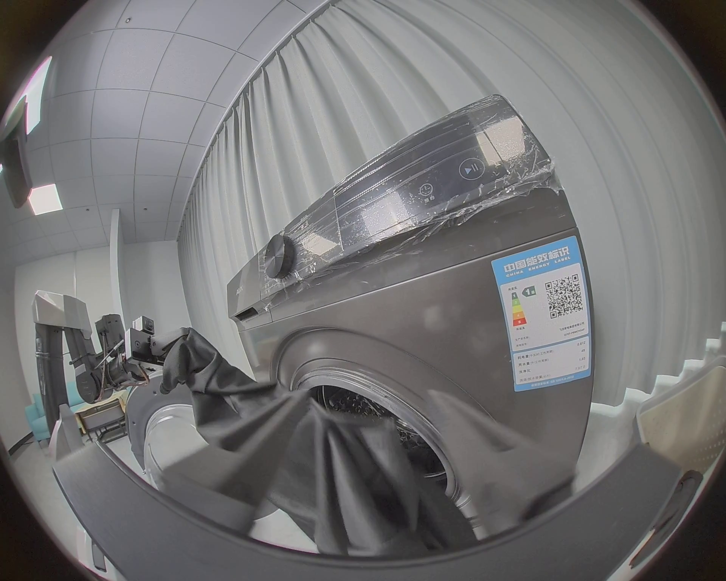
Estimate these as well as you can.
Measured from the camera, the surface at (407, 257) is 16 cm away.
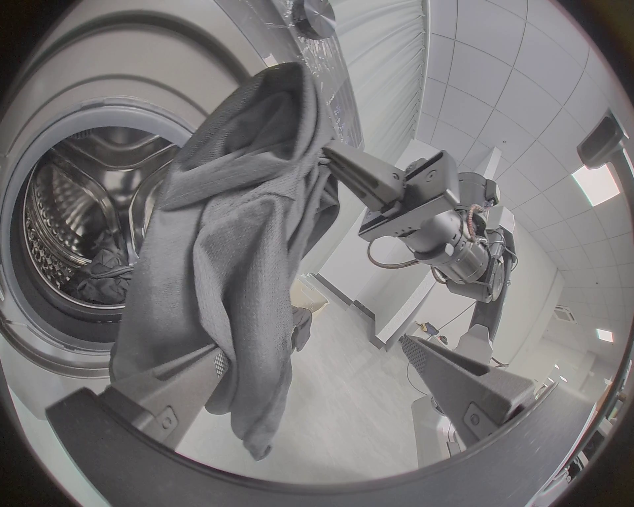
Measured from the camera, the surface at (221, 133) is 9 cm away.
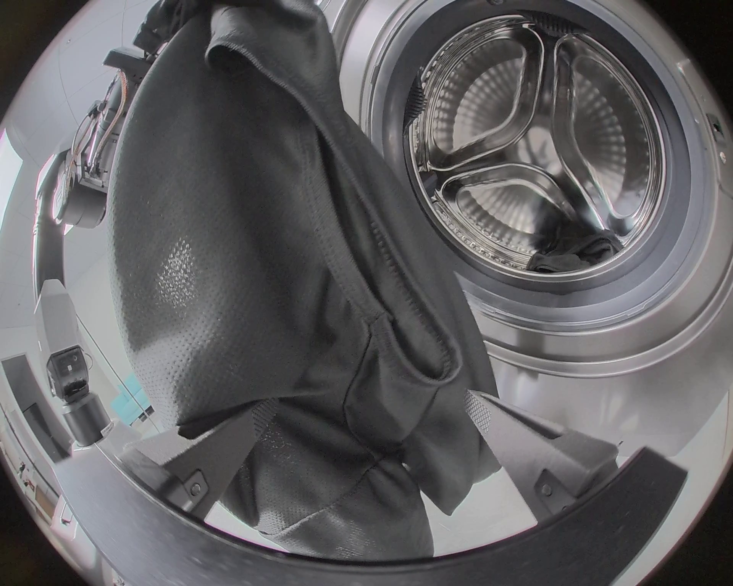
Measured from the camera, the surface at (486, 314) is 23 cm away.
